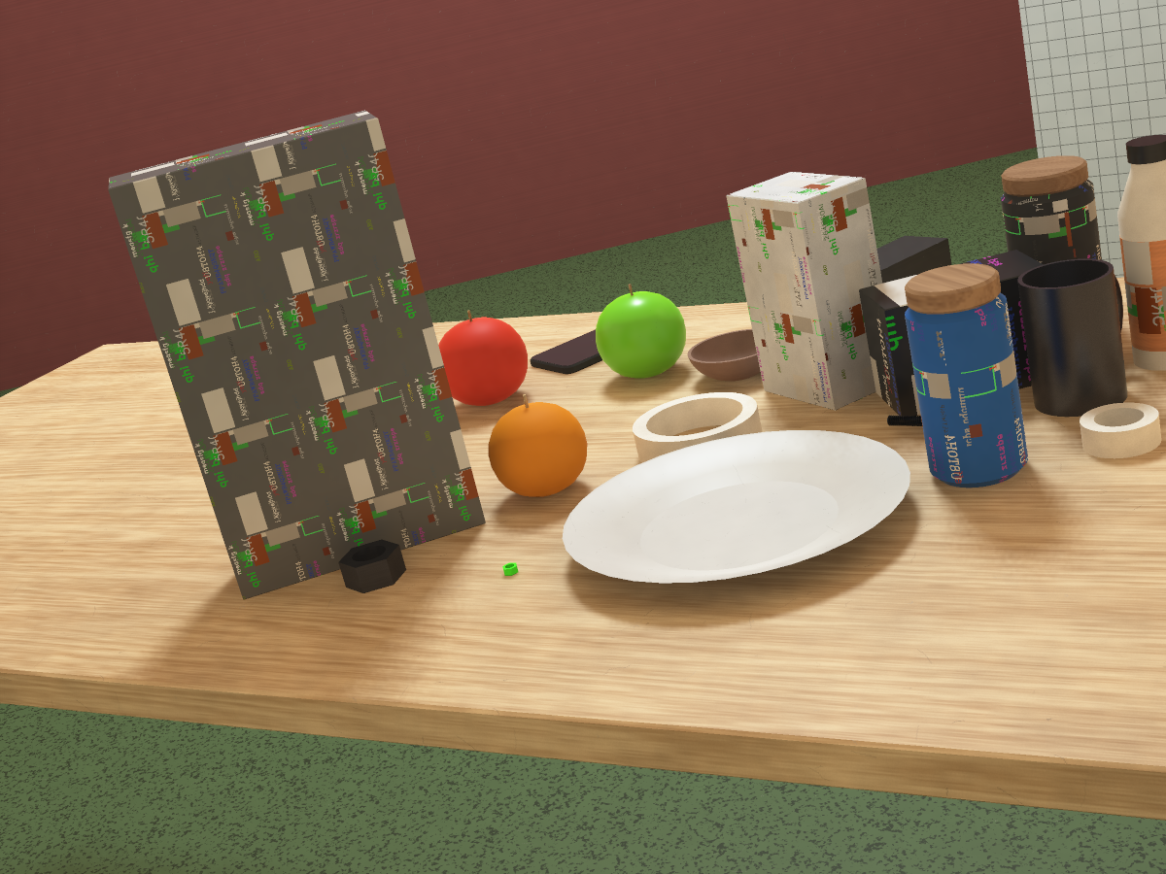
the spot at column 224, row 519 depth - 113.6 centimetres
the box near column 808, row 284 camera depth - 121.4 centimetres
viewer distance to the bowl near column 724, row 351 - 140.5 centimetres
